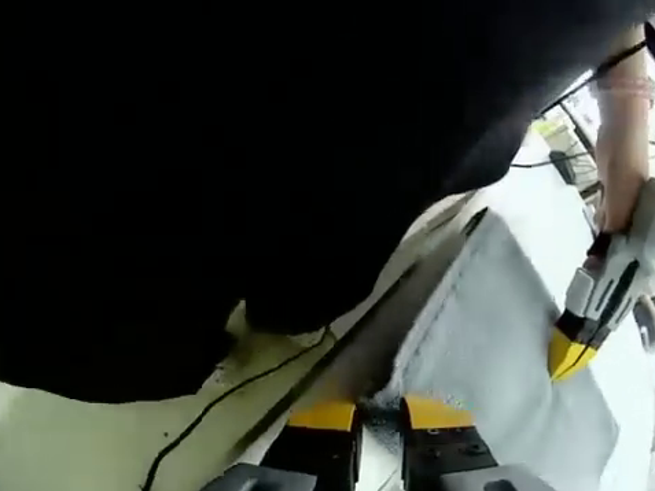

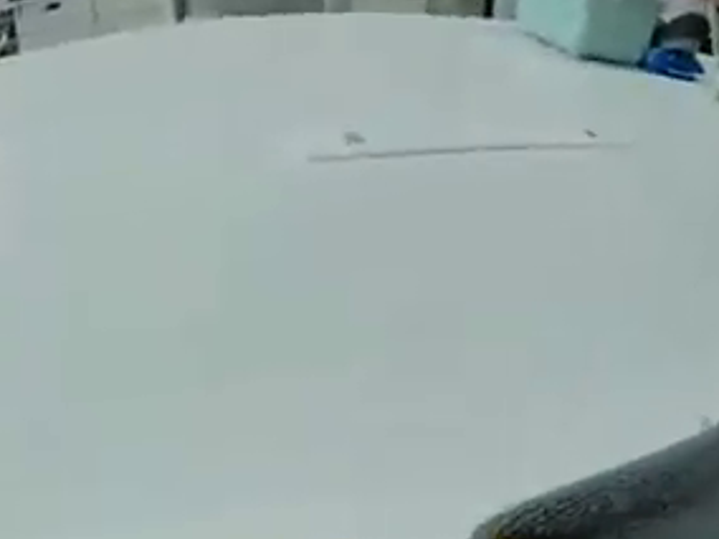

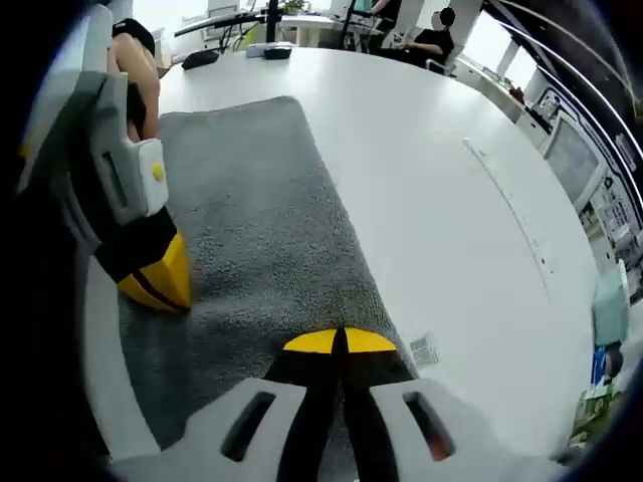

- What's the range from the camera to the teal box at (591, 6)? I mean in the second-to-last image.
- ~64.4 centimetres
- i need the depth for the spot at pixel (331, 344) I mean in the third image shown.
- ~8.8 centimetres
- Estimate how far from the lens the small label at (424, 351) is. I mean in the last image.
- ~12.2 centimetres
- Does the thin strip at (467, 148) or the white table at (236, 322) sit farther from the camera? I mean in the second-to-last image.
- the thin strip
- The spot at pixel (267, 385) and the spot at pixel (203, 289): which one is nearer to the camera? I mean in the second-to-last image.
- the spot at pixel (267, 385)
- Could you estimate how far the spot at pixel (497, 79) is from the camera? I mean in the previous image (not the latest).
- ~53.2 centimetres
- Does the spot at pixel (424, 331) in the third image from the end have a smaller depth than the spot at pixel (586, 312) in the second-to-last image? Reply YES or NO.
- YES
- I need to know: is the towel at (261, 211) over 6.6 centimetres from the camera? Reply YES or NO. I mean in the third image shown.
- YES
